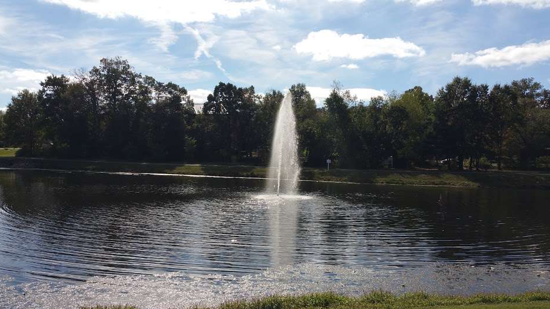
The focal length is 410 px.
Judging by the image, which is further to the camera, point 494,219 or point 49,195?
point 49,195

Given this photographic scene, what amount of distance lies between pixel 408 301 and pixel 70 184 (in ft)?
144

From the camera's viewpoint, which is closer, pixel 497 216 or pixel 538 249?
pixel 538 249

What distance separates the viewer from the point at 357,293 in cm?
1287

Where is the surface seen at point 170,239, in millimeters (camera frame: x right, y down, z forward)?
(-5248, 4266, 20415)

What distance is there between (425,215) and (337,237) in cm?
1079

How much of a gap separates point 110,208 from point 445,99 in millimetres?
56903

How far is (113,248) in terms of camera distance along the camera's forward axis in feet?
60.2

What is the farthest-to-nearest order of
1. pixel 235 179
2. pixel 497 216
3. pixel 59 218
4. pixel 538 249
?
pixel 235 179
pixel 497 216
pixel 59 218
pixel 538 249

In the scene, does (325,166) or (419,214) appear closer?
(419,214)

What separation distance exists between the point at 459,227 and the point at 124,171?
57.9m

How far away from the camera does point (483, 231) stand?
79.1ft

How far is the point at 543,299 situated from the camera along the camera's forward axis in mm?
11231

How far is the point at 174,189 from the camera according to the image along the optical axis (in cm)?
4326

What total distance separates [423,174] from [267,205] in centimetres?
3475

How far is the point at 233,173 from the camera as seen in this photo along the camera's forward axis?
64458mm

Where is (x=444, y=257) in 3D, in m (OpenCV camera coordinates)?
(7.50, 4.58, 17.88)

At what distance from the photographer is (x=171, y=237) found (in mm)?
20806

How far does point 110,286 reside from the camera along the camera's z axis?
43.6 ft

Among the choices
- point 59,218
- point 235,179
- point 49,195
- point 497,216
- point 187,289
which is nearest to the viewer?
point 187,289

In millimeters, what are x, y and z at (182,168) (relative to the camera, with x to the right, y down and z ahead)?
(-15772, 2396, 69219)

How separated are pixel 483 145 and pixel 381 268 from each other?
58.4m

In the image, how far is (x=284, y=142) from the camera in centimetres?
4848
